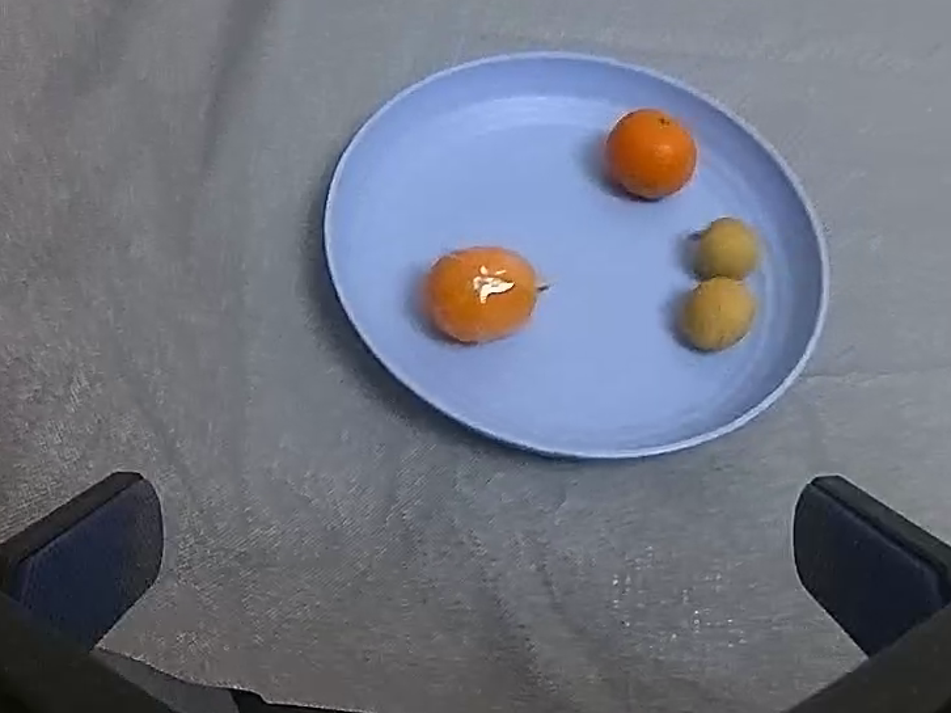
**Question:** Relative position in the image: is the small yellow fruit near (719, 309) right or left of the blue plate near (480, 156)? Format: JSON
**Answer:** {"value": "right"}

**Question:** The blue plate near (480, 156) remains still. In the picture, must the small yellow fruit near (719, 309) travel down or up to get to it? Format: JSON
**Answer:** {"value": "up"}

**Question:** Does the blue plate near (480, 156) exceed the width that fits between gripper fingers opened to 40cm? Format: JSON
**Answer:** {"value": false}

